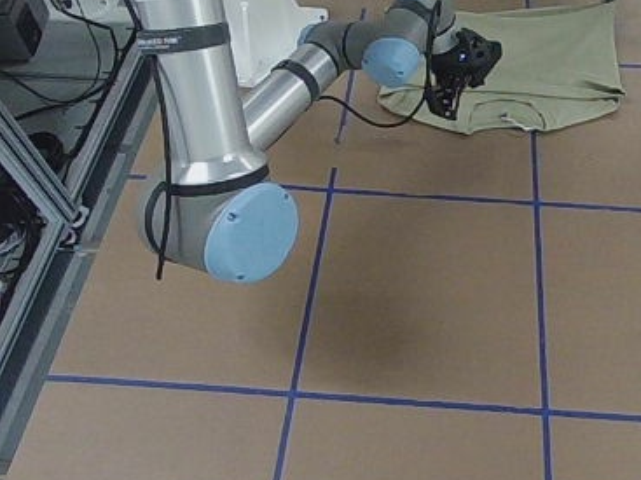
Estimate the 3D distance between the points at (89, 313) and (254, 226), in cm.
57.7
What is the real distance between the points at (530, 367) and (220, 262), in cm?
56.6
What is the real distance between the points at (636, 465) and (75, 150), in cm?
205.5
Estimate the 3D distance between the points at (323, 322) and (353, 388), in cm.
12.8
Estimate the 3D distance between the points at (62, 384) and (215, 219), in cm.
55.8
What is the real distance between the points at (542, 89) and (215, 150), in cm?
88.7
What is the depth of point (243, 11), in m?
1.32
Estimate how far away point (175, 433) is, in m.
0.98
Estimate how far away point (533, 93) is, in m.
1.40
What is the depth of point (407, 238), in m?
1.19
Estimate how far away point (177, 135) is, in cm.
68.1
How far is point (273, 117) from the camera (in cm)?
90.8
